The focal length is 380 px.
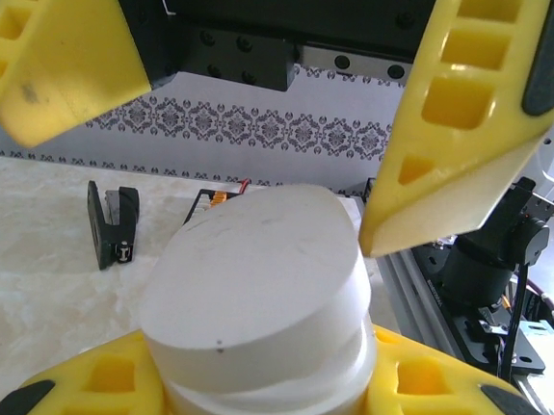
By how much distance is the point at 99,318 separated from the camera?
34.3cm

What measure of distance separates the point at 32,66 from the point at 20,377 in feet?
0.929

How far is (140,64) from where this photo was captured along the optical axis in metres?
0.140

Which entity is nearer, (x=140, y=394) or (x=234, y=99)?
(x=140, y=394)

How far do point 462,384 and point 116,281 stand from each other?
38.4cm

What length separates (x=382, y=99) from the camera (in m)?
0.642

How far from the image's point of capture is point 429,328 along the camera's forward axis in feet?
1.315

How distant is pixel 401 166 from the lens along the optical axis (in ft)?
0.230

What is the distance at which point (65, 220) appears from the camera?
0.472m

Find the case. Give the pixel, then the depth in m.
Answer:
[260,298], 0.059 m

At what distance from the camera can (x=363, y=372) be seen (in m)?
0.062

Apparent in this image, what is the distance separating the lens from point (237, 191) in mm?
592

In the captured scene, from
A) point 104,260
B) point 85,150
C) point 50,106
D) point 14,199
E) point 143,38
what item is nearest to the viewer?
point 50,106

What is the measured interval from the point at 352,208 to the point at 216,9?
488 millimetres

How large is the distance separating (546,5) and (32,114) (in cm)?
12.3

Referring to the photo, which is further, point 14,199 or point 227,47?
point 14,199

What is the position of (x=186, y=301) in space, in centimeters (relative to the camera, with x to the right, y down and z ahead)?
(-1.5, 1.6, 6.3)

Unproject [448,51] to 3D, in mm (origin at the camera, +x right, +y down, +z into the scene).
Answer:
(34, -31, 76)
